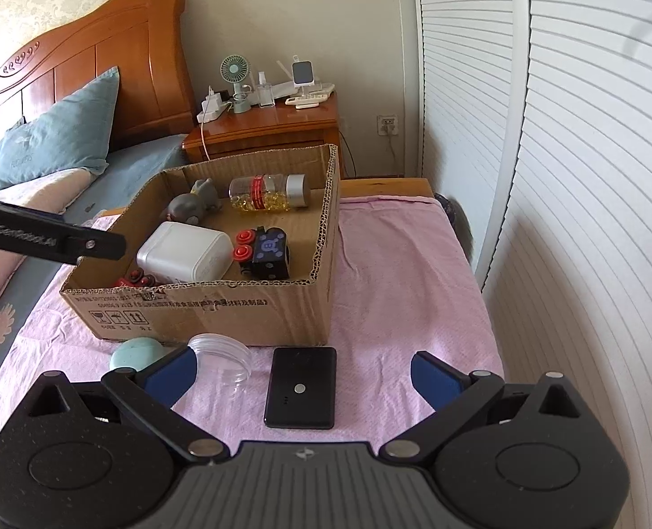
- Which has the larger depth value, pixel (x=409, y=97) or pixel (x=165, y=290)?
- pixel (x=409, y=97)
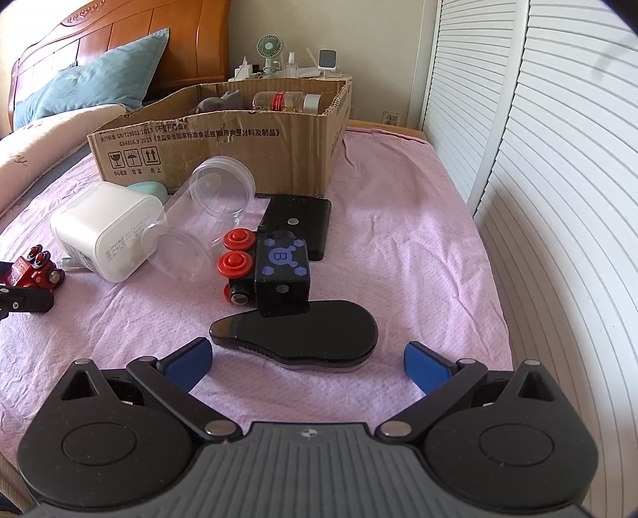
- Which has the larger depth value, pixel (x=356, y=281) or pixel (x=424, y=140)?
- pixel (x=424, y=140)
